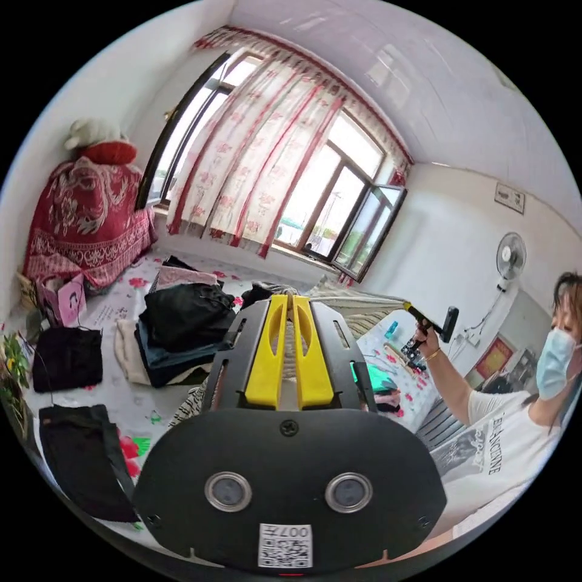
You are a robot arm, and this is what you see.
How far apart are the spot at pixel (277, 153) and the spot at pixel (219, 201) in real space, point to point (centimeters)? Estimated: 73.1 cm.
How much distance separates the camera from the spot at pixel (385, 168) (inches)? 74.6 in from the camera.
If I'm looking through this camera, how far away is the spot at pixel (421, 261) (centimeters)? Around 176.1 cm.
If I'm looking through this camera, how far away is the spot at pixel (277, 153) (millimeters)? It's roughly 1309 mm from the lens.
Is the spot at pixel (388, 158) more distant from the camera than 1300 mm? yep
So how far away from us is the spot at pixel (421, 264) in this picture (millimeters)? I'd say 1768 mm.
